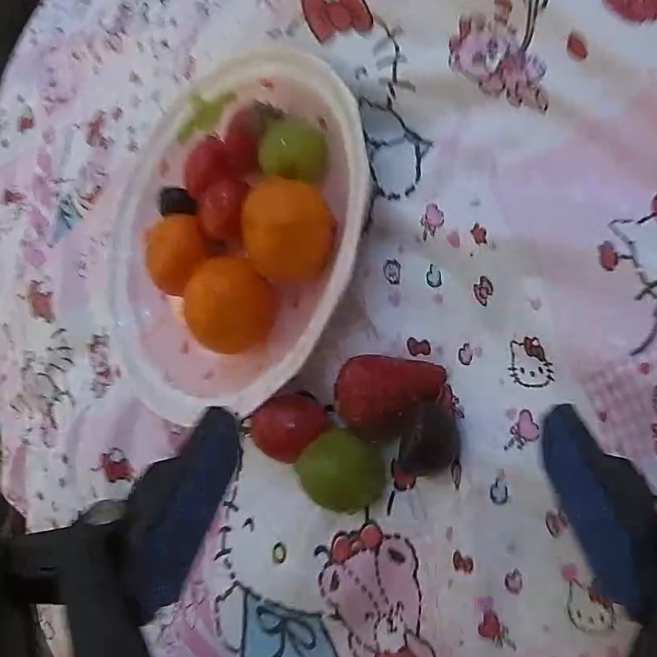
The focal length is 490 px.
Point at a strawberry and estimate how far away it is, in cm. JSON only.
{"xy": [387, 392], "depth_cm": 16.5}
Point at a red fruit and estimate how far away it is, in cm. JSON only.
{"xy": [289, 426], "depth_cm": 18.5}
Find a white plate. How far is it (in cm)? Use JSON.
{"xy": [131, 328], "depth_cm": 26.4}
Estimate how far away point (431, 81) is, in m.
0.188
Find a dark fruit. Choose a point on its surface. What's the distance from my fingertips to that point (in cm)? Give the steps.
Where the fingertips would meet: pixel (393, 419), depth ~ 12.9 cm
Dark fruit: pixel (430, 440), depth ~ 15.3 cm
Ahead = object depth - fingertip depth = 15.3 - 12.9 = 2.4 cm
Right of the fingertips ~ 1.2 cm
Down from the fingertips ~ 1.4 cm
Distance = sqrt(ahead**2 + right**2 + down**2) = sqrt(2.4**2 + 1.2**2 + 1.4**2) = 3.0 cm
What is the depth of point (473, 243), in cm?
16.9
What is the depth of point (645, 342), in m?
0.126
